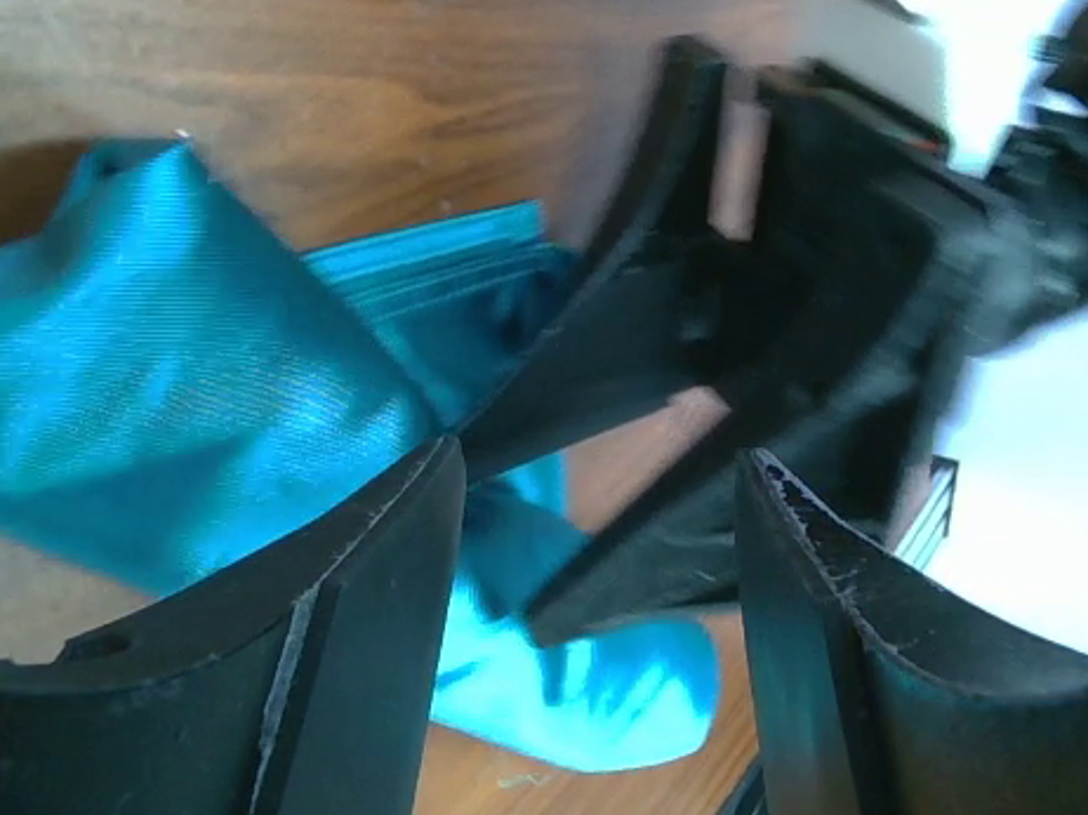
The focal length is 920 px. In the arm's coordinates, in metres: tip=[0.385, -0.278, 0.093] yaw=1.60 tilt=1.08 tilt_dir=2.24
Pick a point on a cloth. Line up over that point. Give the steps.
Cloth: at (142, 387)
Where the gripper would land: (359, 390)
Gap right in the image ≈ -0.040 m
Gap up in the image ≈ 0.012 m
Image right, in the arm's axes = (cos(yaw), sin(yaw)) = (cos(1.60), sin(1.60)) = (-0.029, 1.000)
Image up, in the arm's axes = (-sin(yaw), cos(yaw)) = (-1.000, -0.029)
Move = gap right × image right + gap up × image up = -0.040 × (-0.029, 1.000) + 0.012 × (-1.000, -0.029) = (-0.011, -0.040) m
New position = tip + move = (0.385, -0.278) + (-0.011, -0.040) = (0.374, -0.318) m
Length of the move = √((-0.011)² + (-0.040)²) = 0.041 m
Lined up before moving (within 0.02 m)? 0.041 ≥ 0.02, so no
